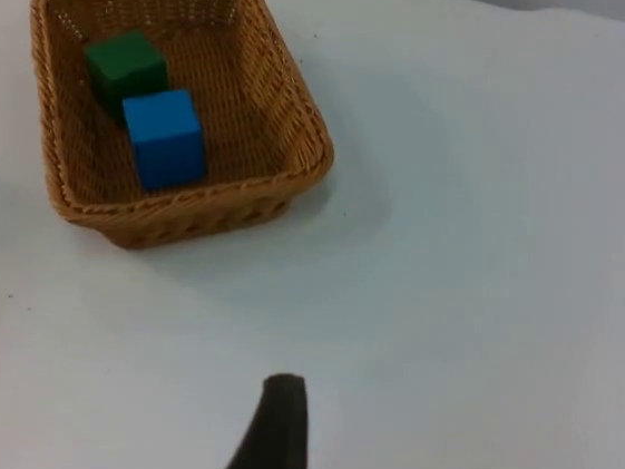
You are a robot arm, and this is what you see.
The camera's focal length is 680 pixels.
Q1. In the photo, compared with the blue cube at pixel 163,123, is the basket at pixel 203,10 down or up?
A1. up

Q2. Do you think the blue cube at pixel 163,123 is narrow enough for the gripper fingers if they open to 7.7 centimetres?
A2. Yep.

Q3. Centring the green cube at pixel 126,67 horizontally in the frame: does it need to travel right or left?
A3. right

